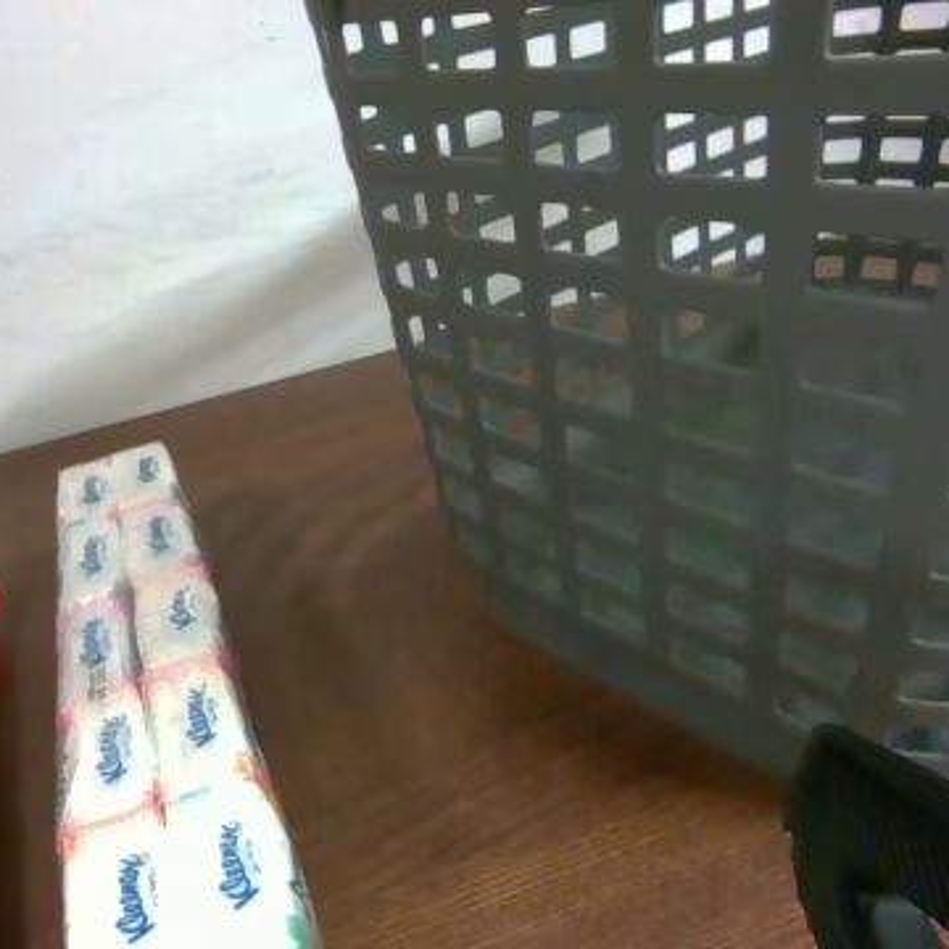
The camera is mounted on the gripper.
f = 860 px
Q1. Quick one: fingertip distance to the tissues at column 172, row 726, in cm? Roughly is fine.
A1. Roughly 17 cm

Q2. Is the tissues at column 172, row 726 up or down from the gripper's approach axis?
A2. Down

